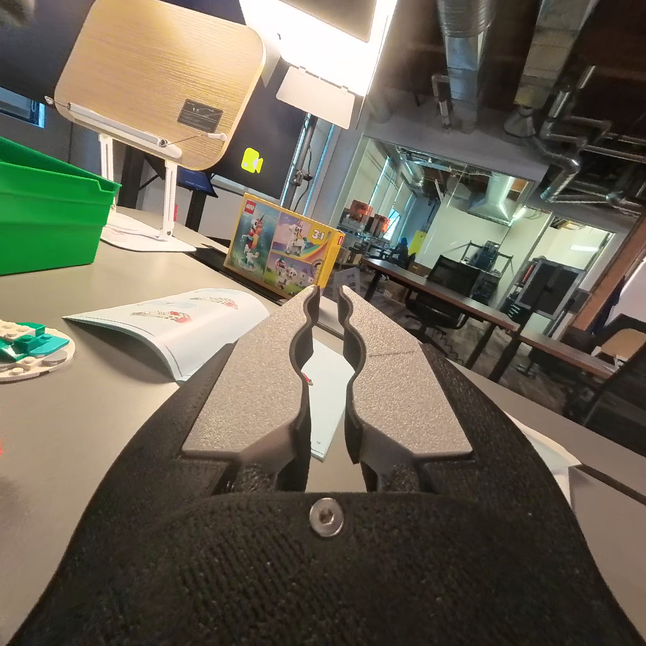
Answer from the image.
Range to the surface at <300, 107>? Roughly 66.2 cm.
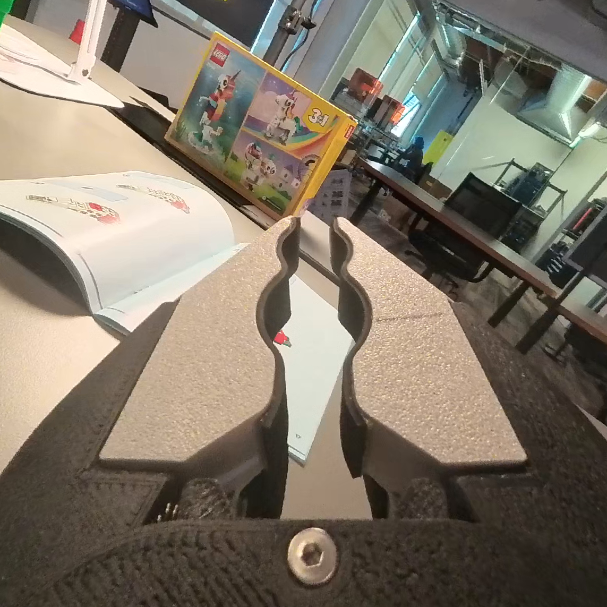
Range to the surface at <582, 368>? Roughly 435.6 cm.
